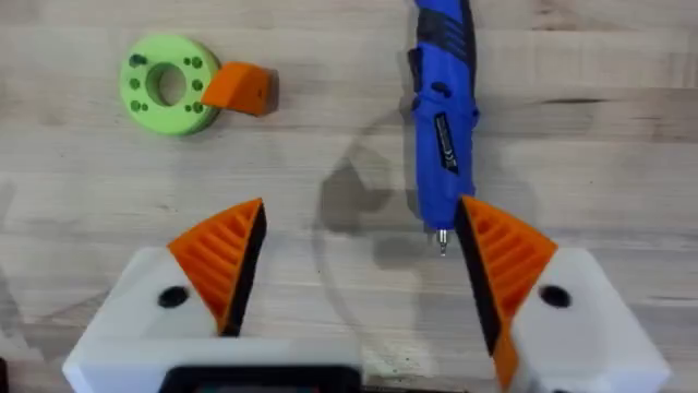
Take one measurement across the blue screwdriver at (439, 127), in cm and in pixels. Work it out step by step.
Physical span ≈ 4.7 cm
Edges: (416, 128), (475, 126)
Apparent span = √((475 - 416)² + (128 - 126)²) = 59 px
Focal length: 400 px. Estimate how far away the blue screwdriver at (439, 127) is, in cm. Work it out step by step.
Distance = focal length × physical span / apparent span = 400 × 4.7 / 59 = 31.9 cm
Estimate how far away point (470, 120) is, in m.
0.320
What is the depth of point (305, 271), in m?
0.382
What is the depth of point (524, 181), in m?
0.356
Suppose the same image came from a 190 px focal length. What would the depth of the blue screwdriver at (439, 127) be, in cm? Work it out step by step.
Distance = focal length × physical span / apparent span = 190 × 4.7 / 59 = 15.1 cm
